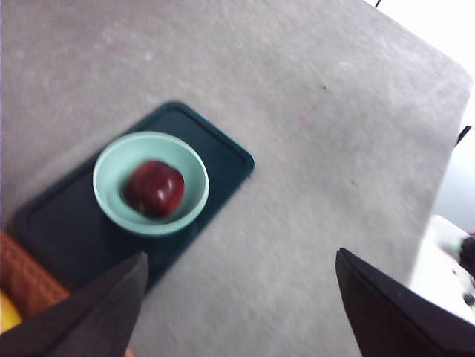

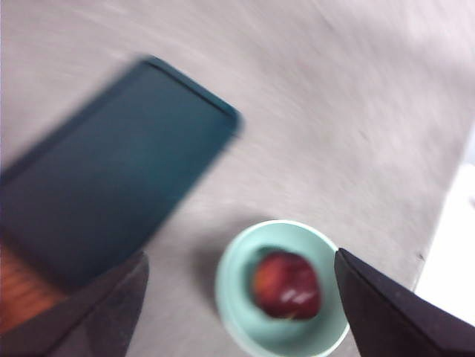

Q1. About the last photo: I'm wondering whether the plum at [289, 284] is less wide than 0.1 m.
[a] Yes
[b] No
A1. a

